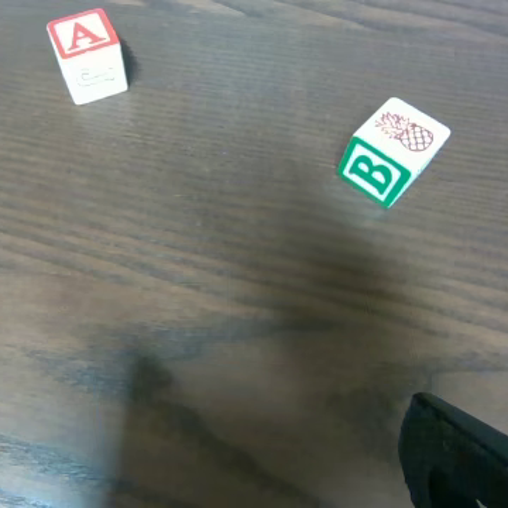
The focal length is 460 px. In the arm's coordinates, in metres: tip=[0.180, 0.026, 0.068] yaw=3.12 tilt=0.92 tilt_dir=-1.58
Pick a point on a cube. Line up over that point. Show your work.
Cube: pixel (401, 136)
Spot straight below the gripper: (188, 446)
Error right in the picture ≈ 0.090 m
Error up in the picture ≈ 0.119 m
Picture right, in the arm's axes = (cos(yaw), sin(yaw)) = (cos(3.12), sin(3.12)) = (-1.000, 0.022)
Picture up, in the arm's axes = (-sin(yaw), cos(yaw)) = (-0.022, -1.000)
Move = error right × picture right + error up × picture up = 0.090 × (-1.000, 0.022) + 0.119 × (-0.022, -1.000) = (-0.093, -0.117) m
Goal = tip + move = (0.180, 0.026) + (-0.093, -0.117) = (0.087, -0.091) m
Length of the move = √((-0.093)² + (-0.117)²) = 0.149 m
Already lined up (within 0.02 m)? 0.149 ≥ 0.02, so no
